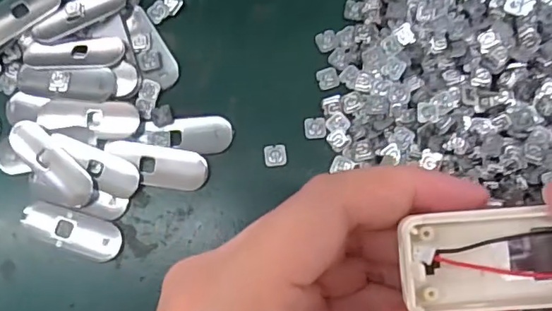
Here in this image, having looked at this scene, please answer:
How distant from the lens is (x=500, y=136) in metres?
0.242

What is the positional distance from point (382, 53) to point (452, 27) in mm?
37

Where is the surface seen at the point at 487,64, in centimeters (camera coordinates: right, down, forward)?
(10.3, -4.4, 25.3)

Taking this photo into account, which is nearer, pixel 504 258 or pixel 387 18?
pixel 504 258

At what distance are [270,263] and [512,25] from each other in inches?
7.69

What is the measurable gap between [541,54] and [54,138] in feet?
0.776

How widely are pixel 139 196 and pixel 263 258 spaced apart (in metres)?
0.147

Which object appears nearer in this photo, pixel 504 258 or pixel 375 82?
pixel 504 258

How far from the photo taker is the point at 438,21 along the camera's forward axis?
0.257 m

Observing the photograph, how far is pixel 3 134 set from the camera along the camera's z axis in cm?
25.9

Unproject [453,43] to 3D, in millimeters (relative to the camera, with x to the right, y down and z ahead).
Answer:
(87, -55, 256)

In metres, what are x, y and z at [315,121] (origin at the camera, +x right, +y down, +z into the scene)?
(0.019, -0.016, 0.255)

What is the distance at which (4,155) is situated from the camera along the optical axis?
25.7 centimetres

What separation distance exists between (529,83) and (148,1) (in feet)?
0.637

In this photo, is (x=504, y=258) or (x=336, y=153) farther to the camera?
(x=336, y=153)

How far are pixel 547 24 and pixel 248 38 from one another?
0.479 ft

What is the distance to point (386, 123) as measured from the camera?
24.9 centimetres

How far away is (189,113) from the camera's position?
0.260 meters

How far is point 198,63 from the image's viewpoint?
0.264 metres

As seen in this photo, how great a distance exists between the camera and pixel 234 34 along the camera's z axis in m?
0.268

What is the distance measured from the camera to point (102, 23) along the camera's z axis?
0.875 ft
